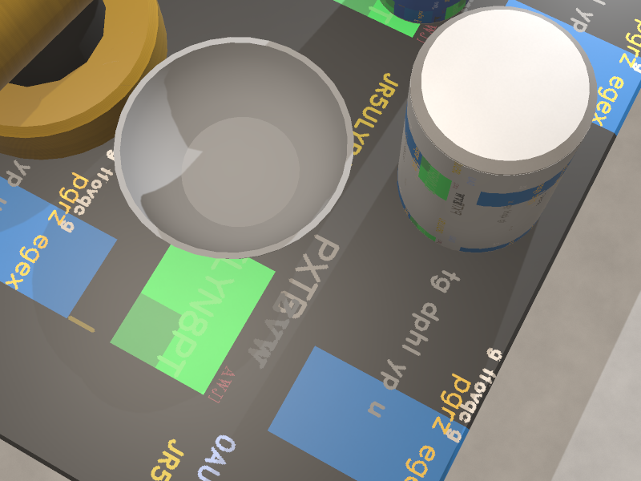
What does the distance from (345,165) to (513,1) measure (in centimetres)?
14.5

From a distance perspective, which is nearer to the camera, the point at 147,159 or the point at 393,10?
the point at 147,159

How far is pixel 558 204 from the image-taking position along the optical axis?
50.0 cm

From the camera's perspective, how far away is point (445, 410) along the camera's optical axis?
47.0cm

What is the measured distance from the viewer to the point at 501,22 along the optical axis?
408 mm

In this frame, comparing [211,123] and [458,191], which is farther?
[211,123]

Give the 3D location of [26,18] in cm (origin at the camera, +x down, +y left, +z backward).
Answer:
(-9.0, 12.0, -41.4)

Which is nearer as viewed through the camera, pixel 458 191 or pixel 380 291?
pixel 458 191

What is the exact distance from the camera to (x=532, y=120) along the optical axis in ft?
1.294

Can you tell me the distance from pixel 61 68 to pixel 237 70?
0.277ft

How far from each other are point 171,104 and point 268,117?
4.9 centimetres

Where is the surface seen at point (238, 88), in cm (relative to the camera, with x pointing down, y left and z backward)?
(-7.6, 4.1, -50.8)

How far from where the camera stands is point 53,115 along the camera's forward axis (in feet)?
1.581

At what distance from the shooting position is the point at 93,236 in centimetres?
50.0

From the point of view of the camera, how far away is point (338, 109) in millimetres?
479

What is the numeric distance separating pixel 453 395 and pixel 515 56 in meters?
0.161

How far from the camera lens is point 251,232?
0.491 metres

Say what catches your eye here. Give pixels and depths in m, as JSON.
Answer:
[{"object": "can", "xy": [491, 126], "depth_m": 0.394}]
